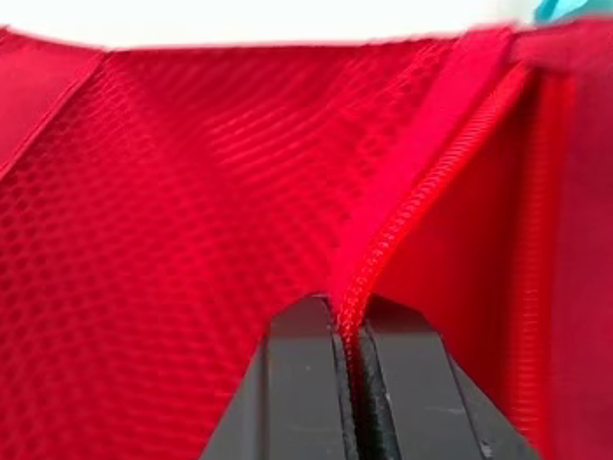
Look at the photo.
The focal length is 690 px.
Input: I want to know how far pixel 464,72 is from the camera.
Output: 12.3 cm
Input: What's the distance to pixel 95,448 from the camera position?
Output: 10.9 cm
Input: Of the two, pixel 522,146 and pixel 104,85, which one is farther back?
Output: pixel 104,85
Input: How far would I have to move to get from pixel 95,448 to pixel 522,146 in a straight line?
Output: 8.4 cm
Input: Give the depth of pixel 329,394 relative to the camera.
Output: 6.8 cm
